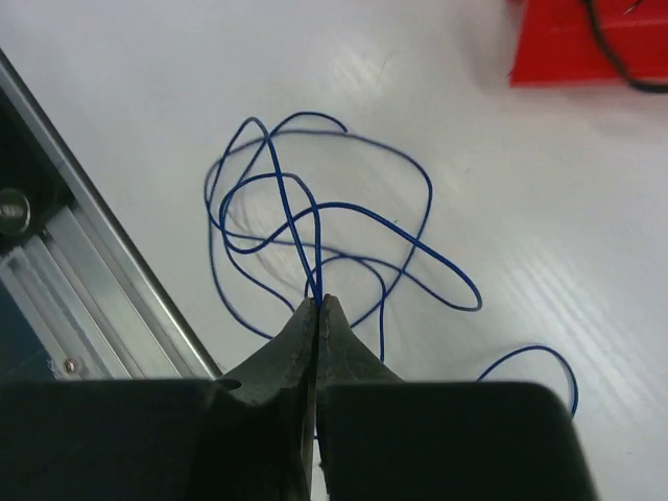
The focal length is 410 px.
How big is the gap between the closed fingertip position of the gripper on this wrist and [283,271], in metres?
0.10

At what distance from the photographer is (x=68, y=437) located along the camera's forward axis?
0.03 m

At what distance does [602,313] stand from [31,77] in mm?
381

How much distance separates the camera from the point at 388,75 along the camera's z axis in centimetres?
23.1

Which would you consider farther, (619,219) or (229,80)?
(229,80)

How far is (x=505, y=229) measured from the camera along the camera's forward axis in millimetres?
219

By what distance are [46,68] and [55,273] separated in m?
0.14

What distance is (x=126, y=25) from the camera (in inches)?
10.36

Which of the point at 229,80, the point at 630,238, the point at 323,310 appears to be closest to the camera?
the point at 323,310

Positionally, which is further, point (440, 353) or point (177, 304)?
point (177, 304)

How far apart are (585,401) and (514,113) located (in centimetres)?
15.5

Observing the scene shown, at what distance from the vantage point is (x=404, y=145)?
0.23 meters

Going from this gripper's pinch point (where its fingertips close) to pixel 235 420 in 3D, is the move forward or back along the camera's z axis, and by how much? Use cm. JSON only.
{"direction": "back", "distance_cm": 10.9}

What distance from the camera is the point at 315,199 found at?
0.784 ft

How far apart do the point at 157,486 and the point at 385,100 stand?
231 mm

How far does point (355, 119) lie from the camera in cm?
23.5

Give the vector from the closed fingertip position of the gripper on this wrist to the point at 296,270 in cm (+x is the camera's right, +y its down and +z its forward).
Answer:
(-1.8, -0.9, 9.2)

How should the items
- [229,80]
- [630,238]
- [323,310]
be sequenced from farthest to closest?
1. [229,80]
2. [630,238]
3. [323,310]

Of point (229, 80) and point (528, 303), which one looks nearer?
point (528, 303)

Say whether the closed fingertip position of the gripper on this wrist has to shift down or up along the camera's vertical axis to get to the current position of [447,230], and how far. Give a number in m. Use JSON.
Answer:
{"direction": "up", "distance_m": 0.032}

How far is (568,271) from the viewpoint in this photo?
0.699ft

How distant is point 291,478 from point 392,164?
189mm

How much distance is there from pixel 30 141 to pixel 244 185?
15.5 cm

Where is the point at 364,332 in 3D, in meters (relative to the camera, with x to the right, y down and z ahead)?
(0.016, 0.045, 0.234)

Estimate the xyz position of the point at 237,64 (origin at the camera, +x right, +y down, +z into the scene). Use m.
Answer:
(-0.060, -0.115, 0.249)

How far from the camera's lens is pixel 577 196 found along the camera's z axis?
0.21 metres

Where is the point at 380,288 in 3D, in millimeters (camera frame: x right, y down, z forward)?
(25, 20, 232)
